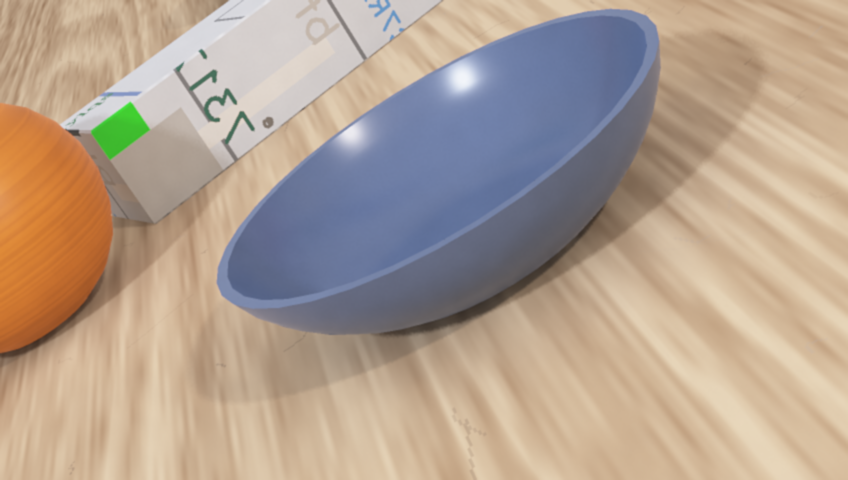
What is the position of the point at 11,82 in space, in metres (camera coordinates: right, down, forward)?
(-0.258, -0.098, 1.026)

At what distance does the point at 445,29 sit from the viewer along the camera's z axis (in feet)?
1.916

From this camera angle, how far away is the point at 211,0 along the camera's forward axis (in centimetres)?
89.0

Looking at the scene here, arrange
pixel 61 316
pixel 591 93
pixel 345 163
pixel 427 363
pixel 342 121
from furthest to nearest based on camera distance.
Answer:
pixel 342 121, pixel 61 316, pixel 345 163, pixel 591 93, pixel 427 363

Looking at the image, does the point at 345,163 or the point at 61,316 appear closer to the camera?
the point at 345,163

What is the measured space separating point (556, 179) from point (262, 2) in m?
0.276

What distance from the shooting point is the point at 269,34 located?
0.586m

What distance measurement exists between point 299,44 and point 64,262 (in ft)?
0.444

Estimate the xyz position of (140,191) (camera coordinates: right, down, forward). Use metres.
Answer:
(-0.098, -0.017, 0.567)

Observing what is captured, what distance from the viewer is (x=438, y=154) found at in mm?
433

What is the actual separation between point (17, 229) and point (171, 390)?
3.66 inches

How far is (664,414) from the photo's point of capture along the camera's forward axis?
0.289 metres

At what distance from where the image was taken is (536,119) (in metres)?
0.422

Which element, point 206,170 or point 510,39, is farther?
point 206,170

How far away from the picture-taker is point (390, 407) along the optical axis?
350mm

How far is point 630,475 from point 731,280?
5.6 centimetres

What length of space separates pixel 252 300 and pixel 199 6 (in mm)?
556

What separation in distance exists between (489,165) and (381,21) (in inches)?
7.68

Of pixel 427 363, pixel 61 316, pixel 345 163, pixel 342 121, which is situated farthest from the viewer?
pixel 342 121

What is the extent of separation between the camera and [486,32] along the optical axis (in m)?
0.553

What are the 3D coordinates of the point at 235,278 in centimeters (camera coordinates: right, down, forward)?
(-4.5, 0.9, 38.9)

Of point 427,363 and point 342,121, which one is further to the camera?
point 342,121

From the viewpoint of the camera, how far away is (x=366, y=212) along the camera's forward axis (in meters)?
0.427
